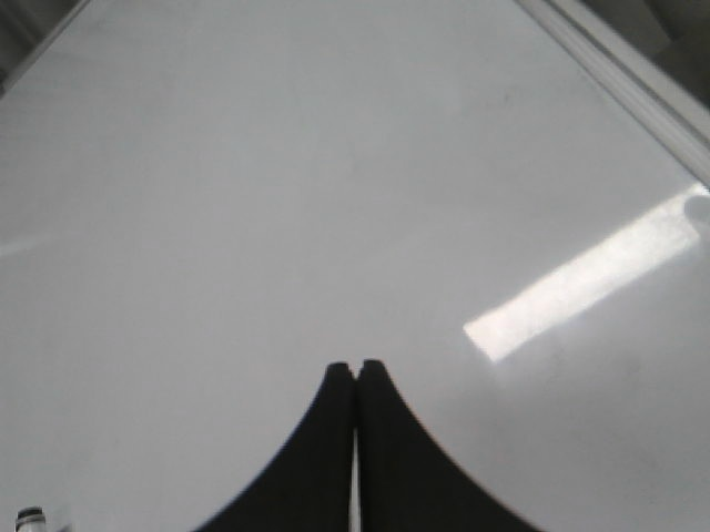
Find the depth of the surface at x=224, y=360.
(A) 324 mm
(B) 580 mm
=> A
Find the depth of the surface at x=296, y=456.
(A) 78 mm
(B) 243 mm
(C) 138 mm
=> A
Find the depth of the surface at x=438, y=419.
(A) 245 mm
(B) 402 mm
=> A
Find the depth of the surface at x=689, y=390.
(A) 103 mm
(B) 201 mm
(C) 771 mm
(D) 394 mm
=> B
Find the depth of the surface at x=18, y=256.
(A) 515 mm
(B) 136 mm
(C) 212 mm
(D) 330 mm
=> A
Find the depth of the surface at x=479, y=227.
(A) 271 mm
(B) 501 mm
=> A
